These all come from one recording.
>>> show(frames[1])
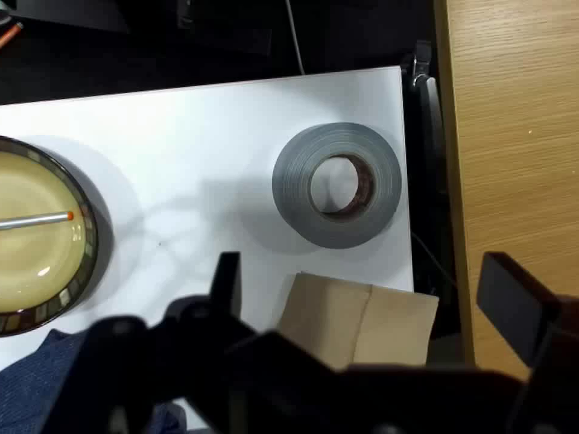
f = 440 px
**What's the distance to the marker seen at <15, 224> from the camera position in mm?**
About 452 millimetres

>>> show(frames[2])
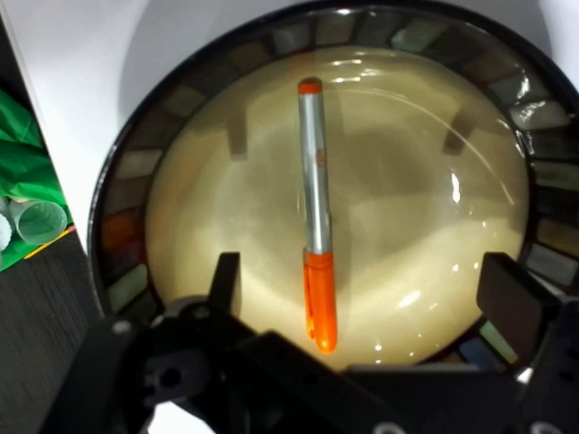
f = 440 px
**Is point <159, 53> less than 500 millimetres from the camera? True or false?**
True

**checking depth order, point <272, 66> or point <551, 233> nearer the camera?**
Point <272, 66>

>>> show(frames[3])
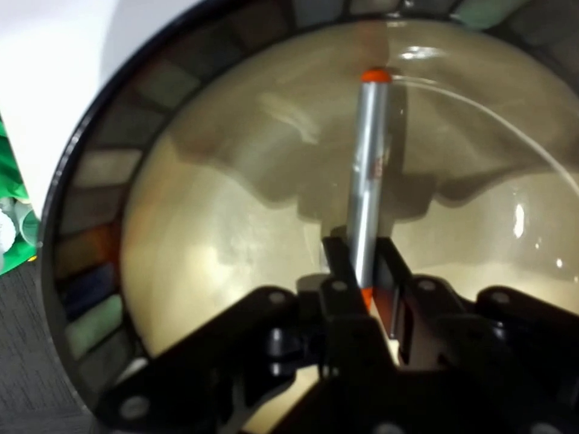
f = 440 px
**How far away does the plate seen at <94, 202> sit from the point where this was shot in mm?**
About 122 millimetres

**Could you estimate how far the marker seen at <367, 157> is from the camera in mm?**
About 151 millimetres

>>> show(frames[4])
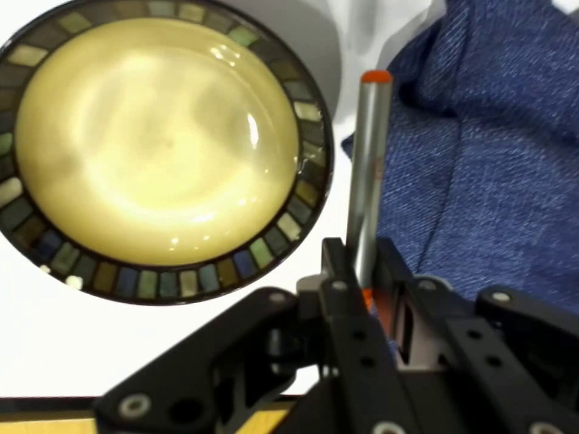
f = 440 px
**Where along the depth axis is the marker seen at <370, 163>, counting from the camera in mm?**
About 154 millimetres

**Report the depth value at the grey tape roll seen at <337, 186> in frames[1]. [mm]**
About 566 millimetres

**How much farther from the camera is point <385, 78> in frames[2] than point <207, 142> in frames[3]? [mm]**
42 millimetres

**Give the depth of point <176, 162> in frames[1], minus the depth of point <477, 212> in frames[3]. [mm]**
330 millimetres

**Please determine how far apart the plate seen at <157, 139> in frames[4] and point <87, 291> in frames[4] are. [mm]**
About 107 millimetres

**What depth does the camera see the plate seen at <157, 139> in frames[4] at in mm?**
About 290 millimetres

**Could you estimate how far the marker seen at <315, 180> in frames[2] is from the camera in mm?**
About 197 millimetres

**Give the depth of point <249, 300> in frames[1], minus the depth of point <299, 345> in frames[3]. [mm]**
440 millimetres

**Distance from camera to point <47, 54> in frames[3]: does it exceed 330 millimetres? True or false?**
False

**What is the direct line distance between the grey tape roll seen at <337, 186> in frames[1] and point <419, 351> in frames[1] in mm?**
About 274 millimetres

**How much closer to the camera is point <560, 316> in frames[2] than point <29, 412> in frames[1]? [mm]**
357 millimetres

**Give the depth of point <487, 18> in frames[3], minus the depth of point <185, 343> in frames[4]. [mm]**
32 millimetres

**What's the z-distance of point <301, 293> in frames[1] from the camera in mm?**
About 579 millimetres

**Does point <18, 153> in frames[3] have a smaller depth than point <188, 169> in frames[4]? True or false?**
True

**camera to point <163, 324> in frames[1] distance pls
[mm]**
About 118 millimetres

